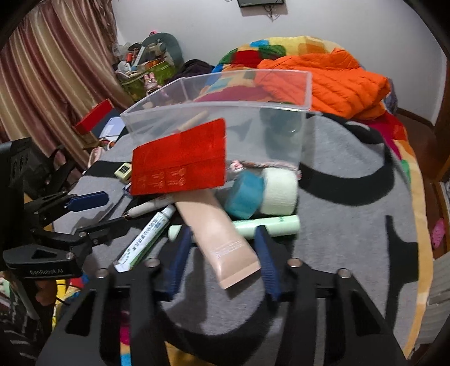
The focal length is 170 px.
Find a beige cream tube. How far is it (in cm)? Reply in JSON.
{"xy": [233, 260], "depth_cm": 10.4}
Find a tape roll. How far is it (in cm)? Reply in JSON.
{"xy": [280, 182], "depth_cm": 12.3}
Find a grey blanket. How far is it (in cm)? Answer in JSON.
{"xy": [355, 209], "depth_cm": 13.0}
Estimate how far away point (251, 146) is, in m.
0.17
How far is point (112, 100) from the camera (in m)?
1.44
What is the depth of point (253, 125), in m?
0.15
